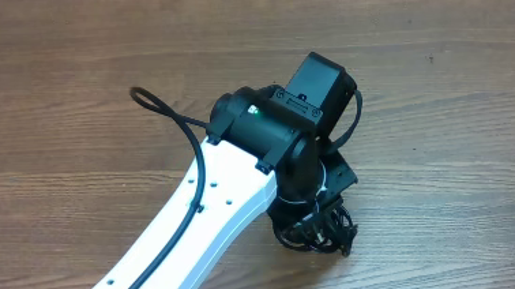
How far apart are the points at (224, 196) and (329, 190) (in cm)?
21.1
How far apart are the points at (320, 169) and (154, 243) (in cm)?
22.6
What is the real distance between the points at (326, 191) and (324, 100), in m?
0.124
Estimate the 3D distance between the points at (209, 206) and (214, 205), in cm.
0.4
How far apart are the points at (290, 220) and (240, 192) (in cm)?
19.7
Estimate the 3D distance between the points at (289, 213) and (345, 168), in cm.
7.6
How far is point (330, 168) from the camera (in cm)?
66.7
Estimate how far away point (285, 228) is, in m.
0.657
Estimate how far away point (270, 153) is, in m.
0.480
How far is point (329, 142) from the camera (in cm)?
67.6
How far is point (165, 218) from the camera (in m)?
0.452
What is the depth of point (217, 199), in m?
0.460
